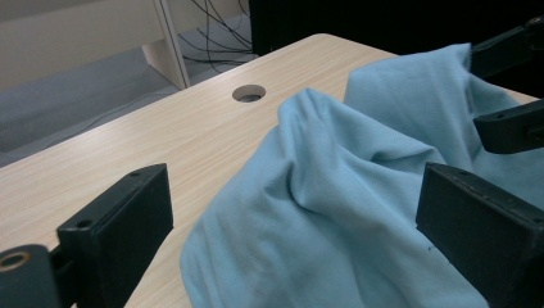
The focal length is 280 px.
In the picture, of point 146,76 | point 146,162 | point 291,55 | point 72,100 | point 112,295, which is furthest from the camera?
point 146,76

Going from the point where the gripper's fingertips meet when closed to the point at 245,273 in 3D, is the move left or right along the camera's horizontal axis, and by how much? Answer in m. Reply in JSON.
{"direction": "left", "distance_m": 0.024}

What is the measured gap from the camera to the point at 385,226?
0.133 metres

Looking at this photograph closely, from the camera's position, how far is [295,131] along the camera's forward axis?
0.518 ft

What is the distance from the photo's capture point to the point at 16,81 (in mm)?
1153

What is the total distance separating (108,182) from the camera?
0.968ft

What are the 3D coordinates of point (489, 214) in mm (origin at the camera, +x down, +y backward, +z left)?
(15, -67, -53)

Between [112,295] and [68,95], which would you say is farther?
[68,95]

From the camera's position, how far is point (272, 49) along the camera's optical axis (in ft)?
4.748

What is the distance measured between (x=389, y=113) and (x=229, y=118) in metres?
0.238

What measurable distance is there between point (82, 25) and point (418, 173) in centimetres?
150.0

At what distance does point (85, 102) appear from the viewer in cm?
173.8

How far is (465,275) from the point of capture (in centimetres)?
7.5

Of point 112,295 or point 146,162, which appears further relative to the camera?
point 146,162

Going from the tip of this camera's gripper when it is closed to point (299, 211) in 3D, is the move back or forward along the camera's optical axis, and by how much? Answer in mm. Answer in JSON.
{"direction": "forward", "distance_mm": 39}

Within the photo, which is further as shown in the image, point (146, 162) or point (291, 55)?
point (291, 55)

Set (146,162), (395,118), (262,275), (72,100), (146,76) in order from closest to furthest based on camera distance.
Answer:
1. (262,275)
2. (395,118)
3. (146,162)
4. (72,100)
5. (146,76)

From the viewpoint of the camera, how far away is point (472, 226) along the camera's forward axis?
72mm

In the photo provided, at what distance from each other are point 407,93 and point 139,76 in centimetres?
211.4

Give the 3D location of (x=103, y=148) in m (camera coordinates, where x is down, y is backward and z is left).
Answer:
(-0.007, -0.338, 0.205)

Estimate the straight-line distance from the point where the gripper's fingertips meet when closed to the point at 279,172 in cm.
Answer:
3.6

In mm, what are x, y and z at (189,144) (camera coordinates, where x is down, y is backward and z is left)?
(-11, -333, 97)

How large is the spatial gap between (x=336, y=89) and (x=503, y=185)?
25.6 centimetres

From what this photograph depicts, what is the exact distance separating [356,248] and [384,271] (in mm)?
19

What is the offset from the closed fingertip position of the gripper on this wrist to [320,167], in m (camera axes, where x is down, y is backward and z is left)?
(0.000, -0.031, -0.015)

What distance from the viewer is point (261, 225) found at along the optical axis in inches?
5.57

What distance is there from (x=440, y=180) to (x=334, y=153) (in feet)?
0.225
